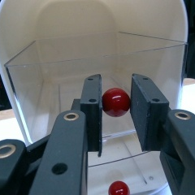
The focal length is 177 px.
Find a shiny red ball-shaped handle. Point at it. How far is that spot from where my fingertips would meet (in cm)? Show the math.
Where the fingertips would meet: at (119, 100), depth ≈ 11.2 cm
Shiny red ball-shaped handle: at (115, 102), depth ≈ 9.9 cm
Forward = object depth - fingertip depth = 9.9 - 11.2 = -1.3 cm
Right of the fingertips ≈ -0.3 cm
Down from the fingertips ≈ 0.0 cm
Straight-line distance = √(forward² + right² + down²) = √((-1.3)² + (-0.3)² + 0.0²) = 1.3 cm
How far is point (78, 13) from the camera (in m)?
0.24
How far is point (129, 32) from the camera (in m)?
0.22
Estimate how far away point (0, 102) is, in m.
1.85
